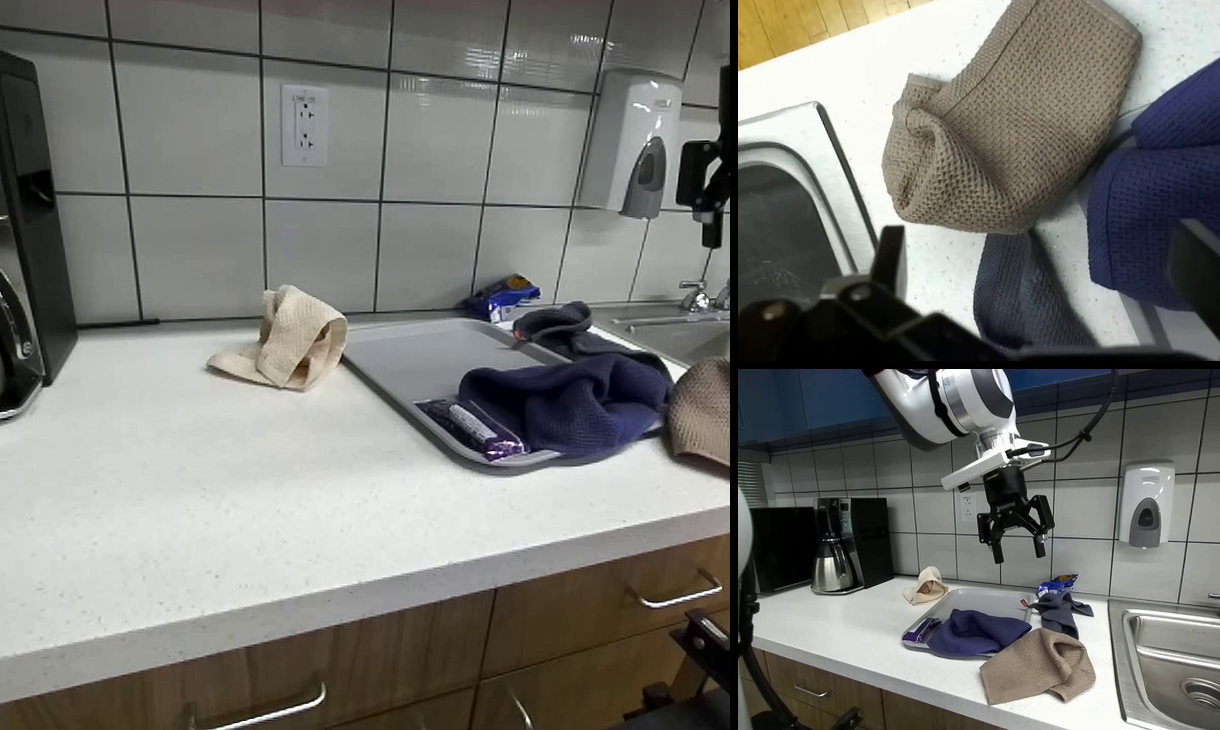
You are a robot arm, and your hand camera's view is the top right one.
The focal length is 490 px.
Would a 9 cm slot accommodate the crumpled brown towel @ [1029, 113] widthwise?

no

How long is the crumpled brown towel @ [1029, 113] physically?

20 cm

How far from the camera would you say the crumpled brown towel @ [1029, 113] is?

35 cm

